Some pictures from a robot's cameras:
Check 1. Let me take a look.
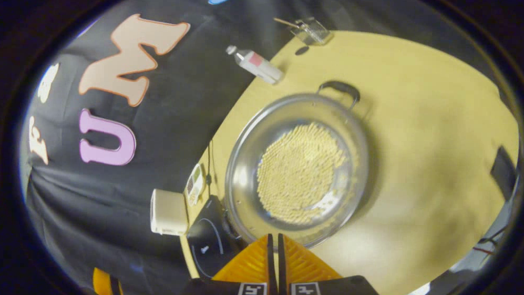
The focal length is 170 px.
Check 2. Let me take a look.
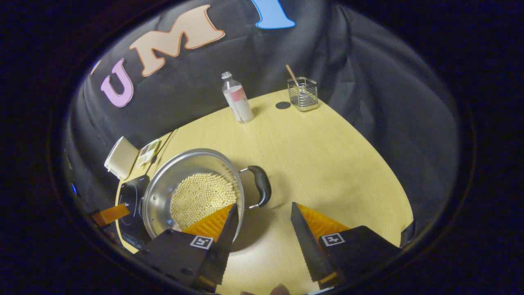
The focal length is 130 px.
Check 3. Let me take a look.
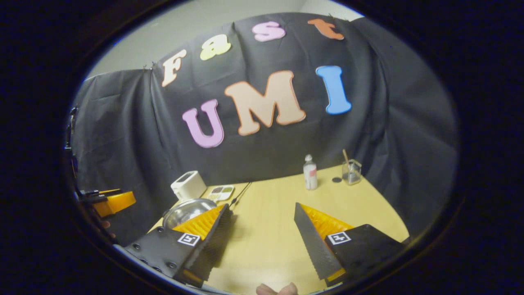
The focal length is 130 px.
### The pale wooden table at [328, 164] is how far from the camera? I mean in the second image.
Around 10 inches.

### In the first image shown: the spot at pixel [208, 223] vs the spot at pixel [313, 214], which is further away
the spot at pixel [208, 223]

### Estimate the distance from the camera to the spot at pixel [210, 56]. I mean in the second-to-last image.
I'd estimate 13 inches.

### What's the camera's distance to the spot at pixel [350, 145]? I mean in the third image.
Estimated at 26 inches.

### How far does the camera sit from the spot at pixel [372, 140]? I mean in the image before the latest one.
Approximately 26 inches.

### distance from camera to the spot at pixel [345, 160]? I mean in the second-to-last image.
The depth is 10 inches.

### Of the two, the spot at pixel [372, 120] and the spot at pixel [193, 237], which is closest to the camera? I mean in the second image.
The spot at pixel [193, 237] is nearer.

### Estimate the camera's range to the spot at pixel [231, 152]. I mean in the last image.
Maybe 30 inches.

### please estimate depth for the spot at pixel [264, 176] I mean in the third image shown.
The depth is 31 inches.

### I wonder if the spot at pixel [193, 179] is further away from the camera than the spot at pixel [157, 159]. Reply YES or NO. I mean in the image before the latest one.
NO

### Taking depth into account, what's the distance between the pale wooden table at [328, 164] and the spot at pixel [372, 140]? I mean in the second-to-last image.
My estimate is 29 inches.

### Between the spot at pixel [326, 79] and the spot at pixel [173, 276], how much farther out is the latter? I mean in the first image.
I'd say 10 inches.

